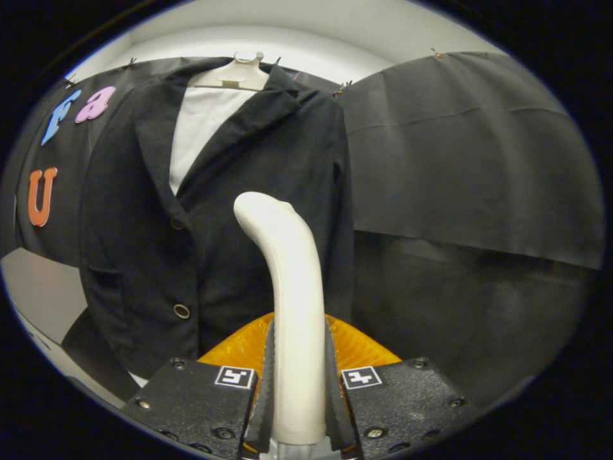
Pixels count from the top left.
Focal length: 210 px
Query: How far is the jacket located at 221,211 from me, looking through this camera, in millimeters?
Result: about 214 millimeters
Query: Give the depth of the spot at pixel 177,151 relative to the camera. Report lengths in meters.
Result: about 0.193 meters
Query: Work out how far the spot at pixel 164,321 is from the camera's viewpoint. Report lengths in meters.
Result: about 0.184 meters
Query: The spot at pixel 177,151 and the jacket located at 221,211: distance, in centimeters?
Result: about 10.6 centimeters
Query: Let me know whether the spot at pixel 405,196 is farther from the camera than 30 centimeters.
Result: yes
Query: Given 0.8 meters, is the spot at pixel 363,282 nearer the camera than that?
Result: yes
